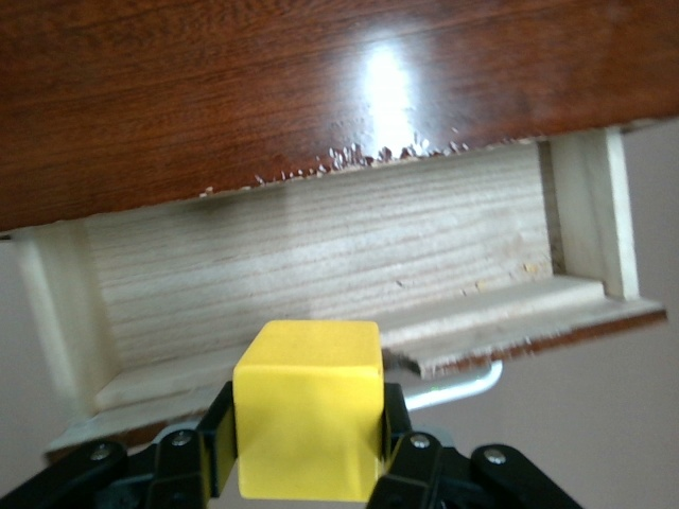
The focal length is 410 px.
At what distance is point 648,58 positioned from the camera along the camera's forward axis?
0.191m

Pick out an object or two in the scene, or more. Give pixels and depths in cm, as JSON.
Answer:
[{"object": "block", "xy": [308, 419], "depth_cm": 13.4}]

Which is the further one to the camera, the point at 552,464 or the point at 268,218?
the point at 552,464

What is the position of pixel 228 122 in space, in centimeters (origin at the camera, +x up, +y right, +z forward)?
(5.5, -4.7, 16.9)

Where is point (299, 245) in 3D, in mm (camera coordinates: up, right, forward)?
(7, -27, 265)

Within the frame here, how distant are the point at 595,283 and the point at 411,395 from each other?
0.133 metres

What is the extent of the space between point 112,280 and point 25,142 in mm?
110

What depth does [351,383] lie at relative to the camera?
0.133 m

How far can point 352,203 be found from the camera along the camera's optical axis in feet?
0.874

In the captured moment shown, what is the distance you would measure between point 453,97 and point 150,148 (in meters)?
0.130

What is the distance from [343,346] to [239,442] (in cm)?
4.8

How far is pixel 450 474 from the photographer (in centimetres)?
10.7

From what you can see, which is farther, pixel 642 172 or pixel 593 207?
pixel 642 172

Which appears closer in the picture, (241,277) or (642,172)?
(241,277)

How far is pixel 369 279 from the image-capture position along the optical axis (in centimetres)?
27.2

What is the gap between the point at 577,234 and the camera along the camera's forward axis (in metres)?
0.271

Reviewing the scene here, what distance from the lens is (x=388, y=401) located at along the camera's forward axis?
13.8 centimetres

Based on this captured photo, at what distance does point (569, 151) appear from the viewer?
0.264 metres
